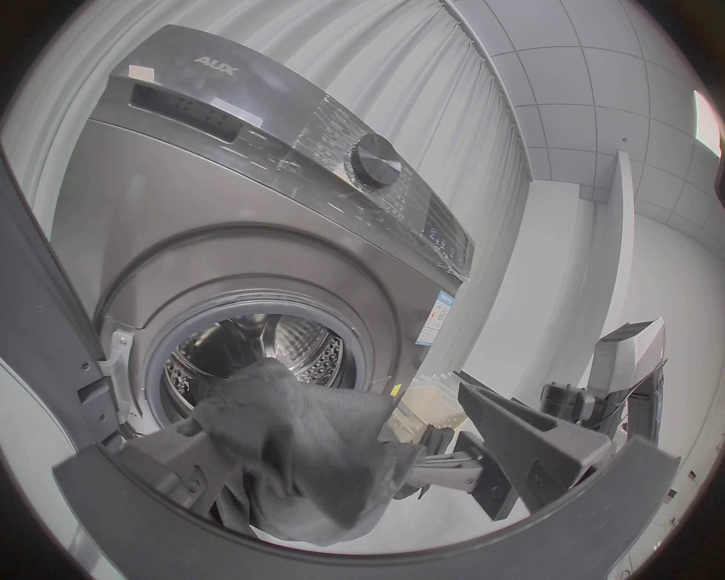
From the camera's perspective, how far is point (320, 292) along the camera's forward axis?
0.23m

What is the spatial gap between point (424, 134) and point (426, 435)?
4.397ft

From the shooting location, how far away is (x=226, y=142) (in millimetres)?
119

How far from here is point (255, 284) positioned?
186mm

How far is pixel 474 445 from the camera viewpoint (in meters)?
0.15

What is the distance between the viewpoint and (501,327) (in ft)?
6.73

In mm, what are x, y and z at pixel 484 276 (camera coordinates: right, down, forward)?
(1223, -128, 1780)

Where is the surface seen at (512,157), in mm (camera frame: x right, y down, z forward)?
(1652, -1453, 1569)

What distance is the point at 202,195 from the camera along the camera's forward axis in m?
0.12

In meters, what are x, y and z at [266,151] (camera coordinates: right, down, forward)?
(-0.083, -0.119, 0.137)

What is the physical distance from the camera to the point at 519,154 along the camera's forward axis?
1675 mm

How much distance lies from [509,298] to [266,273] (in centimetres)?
266.9

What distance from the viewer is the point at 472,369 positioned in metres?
2.16

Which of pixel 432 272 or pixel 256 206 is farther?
pixel 432 272

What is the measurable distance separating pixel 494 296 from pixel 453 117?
200.6 cm

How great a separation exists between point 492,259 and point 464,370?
1.41 metres

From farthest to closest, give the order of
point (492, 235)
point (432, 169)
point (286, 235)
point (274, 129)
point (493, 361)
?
point (493, 361), point (492, 235), point (432, 169), point (286, 235), point (274, 129)

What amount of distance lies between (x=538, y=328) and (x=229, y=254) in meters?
2.71

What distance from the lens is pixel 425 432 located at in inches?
19.64

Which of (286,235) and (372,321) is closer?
(286,235)

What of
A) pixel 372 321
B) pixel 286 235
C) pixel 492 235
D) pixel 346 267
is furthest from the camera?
pixel 492 235

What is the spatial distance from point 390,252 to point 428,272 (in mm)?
93

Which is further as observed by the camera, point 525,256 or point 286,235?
point 525,256
